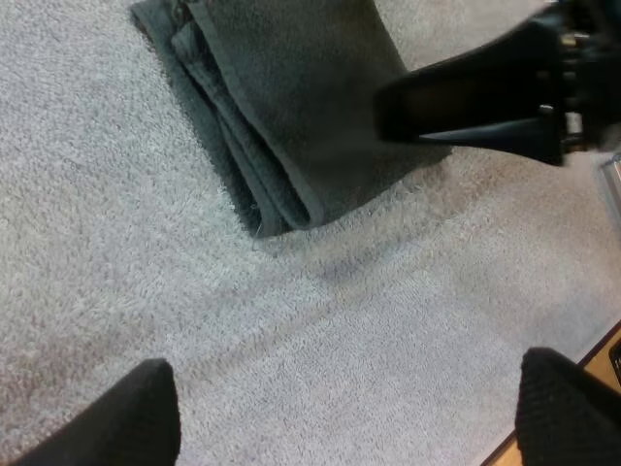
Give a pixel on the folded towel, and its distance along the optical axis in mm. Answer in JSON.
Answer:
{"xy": [292, 108], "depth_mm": 331}

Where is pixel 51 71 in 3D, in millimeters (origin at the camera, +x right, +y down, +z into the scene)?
(-126, -80, 278)

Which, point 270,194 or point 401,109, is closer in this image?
point 401,109

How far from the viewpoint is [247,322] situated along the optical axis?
30.8 centimetres

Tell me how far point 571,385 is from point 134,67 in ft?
0.909

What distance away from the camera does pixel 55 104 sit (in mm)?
276

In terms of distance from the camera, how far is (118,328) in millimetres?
270

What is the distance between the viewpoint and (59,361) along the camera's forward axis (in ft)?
0.830

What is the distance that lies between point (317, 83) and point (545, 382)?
28.1 cm

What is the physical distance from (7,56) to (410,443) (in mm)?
294

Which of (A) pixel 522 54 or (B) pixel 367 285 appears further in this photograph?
(B) pixel 367 285

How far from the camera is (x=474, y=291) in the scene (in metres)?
0.416

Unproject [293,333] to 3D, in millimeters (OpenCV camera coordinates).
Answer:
(-16, 49, 323)

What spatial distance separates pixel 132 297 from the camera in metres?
0.277

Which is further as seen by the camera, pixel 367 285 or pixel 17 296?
pixel 367 285

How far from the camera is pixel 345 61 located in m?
0.363

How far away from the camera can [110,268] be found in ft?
0.897
